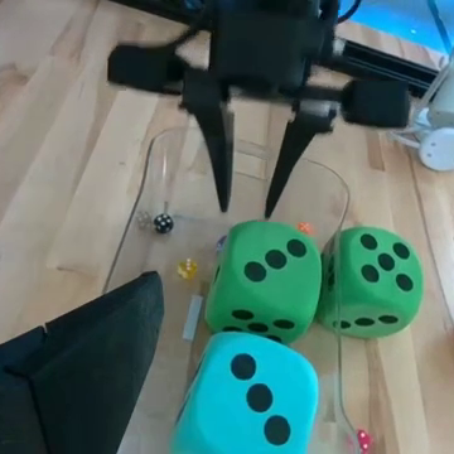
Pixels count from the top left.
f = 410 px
(1) how much to nudge the hand left or right for the teal die located at 250,391
I need it in cm. A rough figure will do.
Solution: 3 centimeters to the left.
(2) How far is it, along the gripper's heading, from the fingertips to the teal die located at 250,391? I need it in cm. A rough figure will do.
Solution: 11 centimeters.
